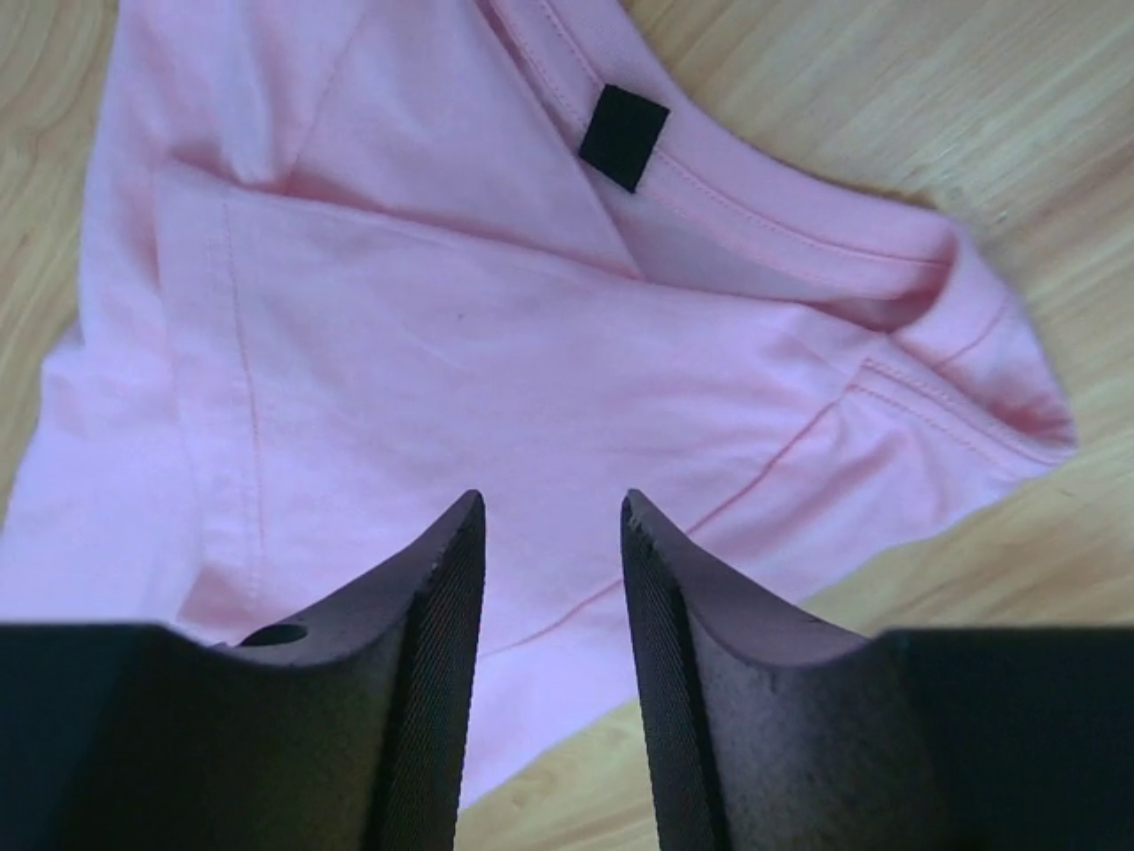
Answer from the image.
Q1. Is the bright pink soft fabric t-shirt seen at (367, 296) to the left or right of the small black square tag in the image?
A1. left

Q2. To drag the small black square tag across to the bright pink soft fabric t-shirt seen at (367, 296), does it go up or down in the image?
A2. down

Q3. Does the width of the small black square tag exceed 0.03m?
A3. no

